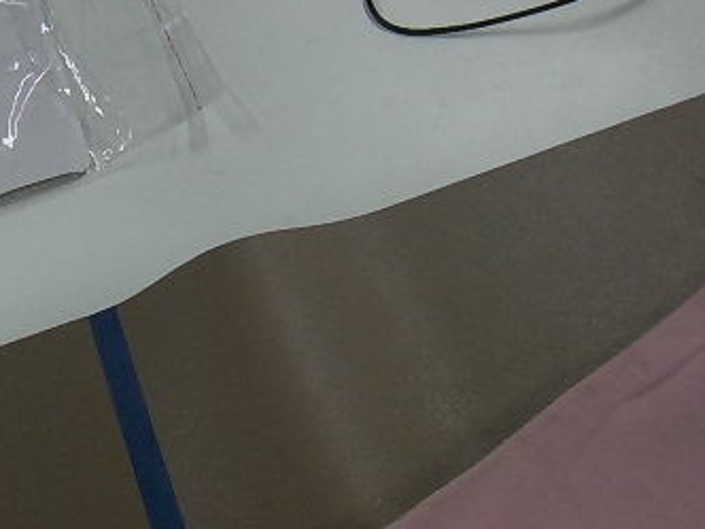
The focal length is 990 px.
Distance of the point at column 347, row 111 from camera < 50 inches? yes
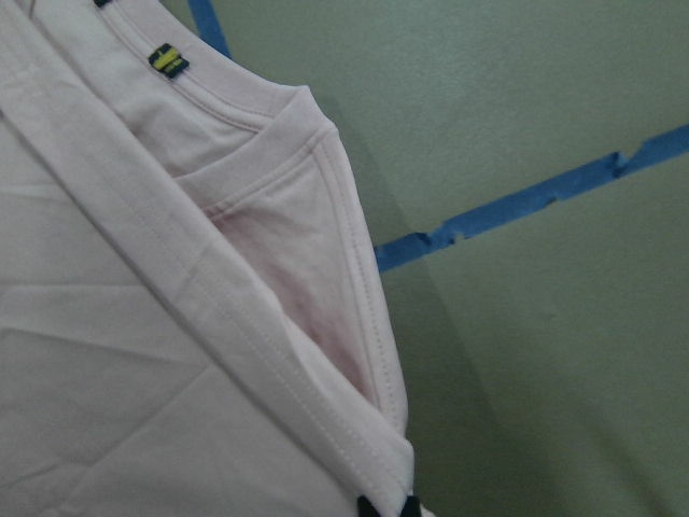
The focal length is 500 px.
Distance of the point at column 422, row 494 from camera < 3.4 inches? no
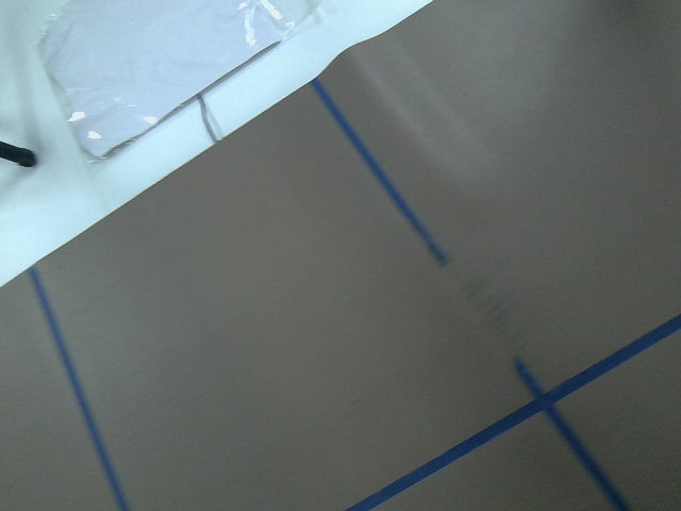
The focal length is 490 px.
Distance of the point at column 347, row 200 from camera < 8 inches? no
